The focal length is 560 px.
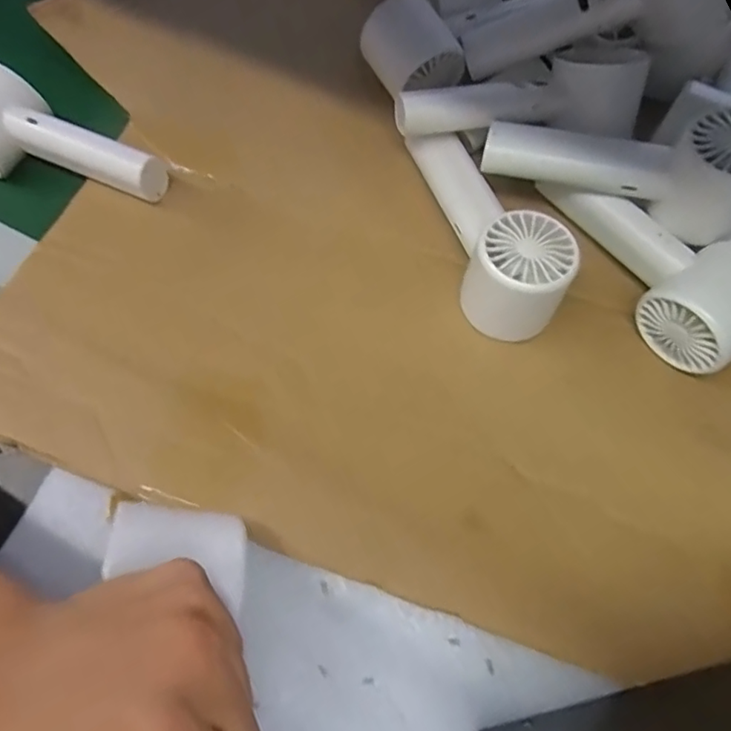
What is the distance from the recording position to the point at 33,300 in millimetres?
329

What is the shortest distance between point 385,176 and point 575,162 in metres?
0.120

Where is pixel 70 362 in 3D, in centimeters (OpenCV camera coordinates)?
(-17.2, -0.3, 32.2)

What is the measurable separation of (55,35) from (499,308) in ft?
1.349

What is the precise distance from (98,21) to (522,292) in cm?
41.3

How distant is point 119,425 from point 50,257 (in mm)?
121

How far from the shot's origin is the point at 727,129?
294mm

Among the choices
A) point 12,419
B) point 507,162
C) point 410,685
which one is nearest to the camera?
point 410,685

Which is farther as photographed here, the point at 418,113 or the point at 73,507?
the point at 418,113

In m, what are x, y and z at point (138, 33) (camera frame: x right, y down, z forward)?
(-0.184, -0.269, 0.428)

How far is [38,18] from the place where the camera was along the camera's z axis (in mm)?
422

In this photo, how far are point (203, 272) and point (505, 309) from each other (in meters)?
0.187

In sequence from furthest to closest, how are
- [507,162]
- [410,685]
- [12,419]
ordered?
[507,162] > [12,419] > [410,685]

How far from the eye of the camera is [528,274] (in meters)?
0.295

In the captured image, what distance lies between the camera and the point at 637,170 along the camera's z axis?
32.2 cm

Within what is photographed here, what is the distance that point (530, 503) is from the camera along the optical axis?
30.3 cm

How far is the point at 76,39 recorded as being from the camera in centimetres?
42.2

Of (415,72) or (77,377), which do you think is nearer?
(77,377)

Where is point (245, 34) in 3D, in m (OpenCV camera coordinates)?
(-0.106, -0.293, 0.469)

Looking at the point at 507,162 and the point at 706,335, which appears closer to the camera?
the point at 706,335

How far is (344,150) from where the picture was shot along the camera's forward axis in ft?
1.219

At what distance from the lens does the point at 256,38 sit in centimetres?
47.6

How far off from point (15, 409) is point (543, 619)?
0.296 m
